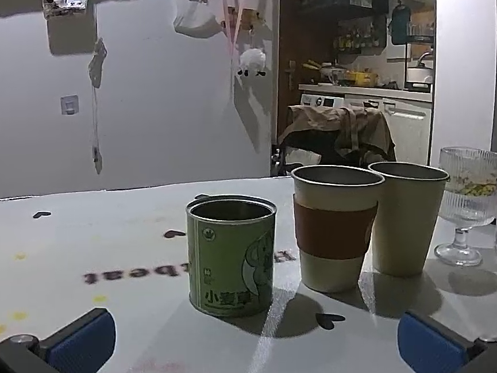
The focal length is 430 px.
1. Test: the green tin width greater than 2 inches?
Yes
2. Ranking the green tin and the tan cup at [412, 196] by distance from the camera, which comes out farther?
The tan cup
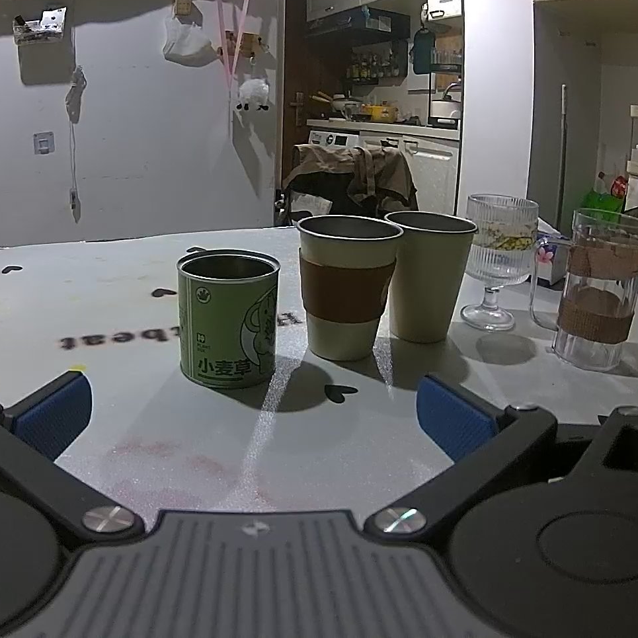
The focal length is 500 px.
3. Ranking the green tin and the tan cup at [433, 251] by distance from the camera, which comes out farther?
The tan cup
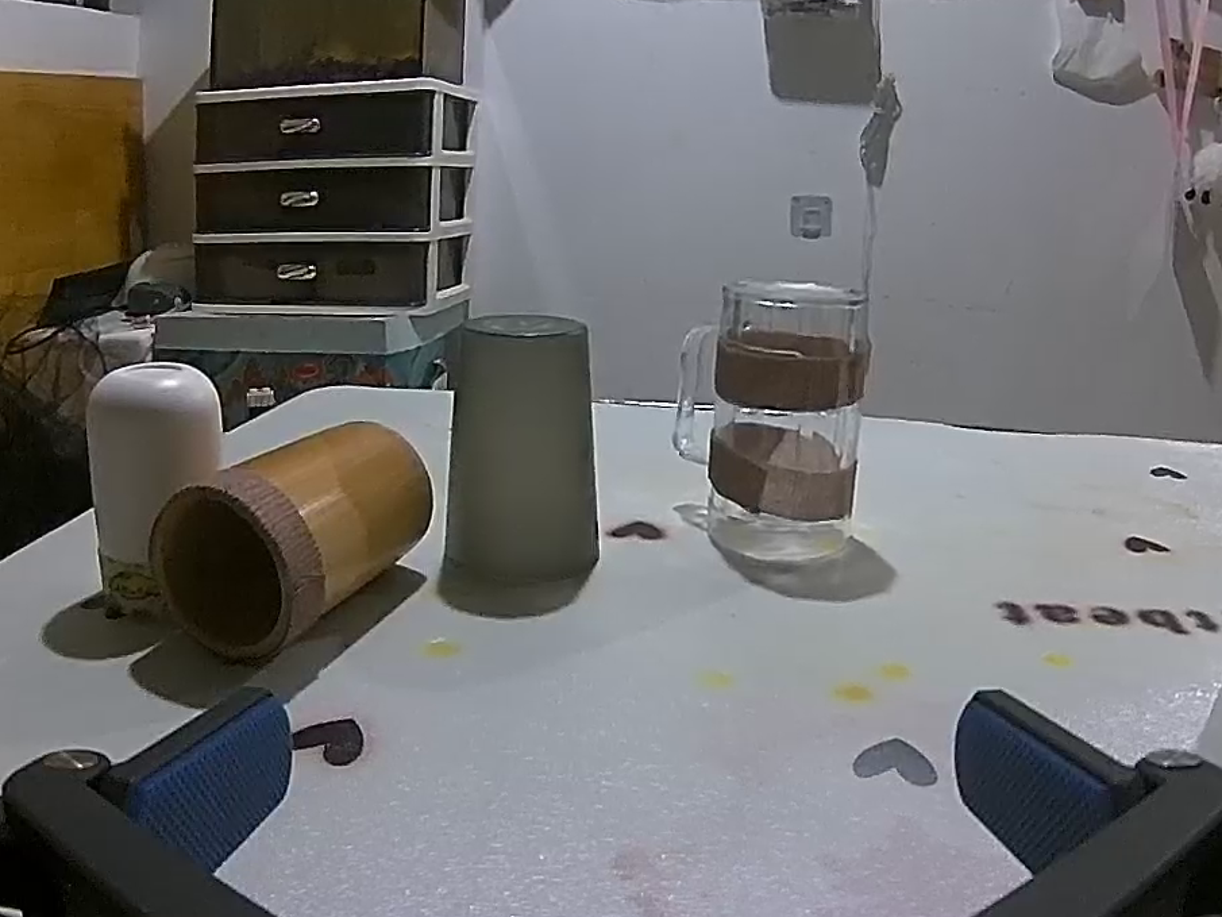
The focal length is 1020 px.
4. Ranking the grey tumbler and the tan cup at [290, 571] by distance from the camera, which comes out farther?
The grey tumbler
